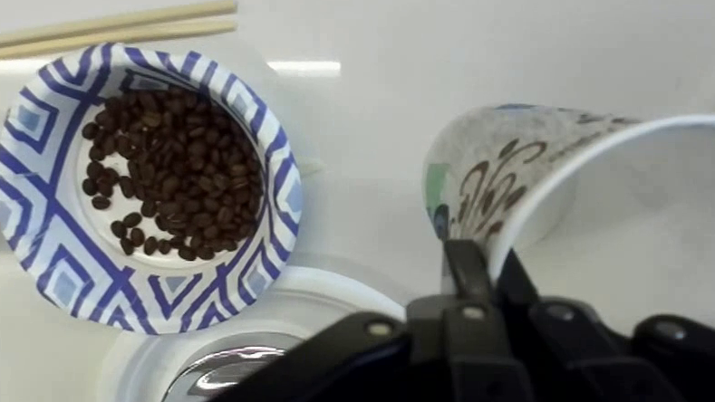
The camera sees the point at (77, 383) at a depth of 404 mm.
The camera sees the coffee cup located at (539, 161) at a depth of 159 mm.
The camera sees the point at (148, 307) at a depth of 348 mm.
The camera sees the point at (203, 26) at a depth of 336 mm.
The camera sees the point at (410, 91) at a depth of 346 mm.
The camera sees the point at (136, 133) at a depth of 345 mm.
